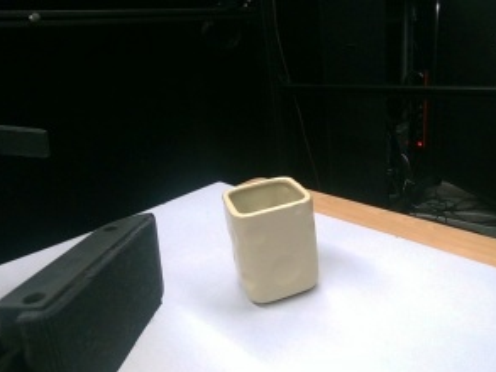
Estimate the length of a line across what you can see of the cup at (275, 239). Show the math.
Physical size ≈ 13.2 cm
Edge pixels: (262, 178), (287, 295)
Apparent size = √((287 - 262)² + (295 - 178)²) = 120 px
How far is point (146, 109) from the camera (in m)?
1.324
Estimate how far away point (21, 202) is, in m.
1.107
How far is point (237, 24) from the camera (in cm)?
151.0
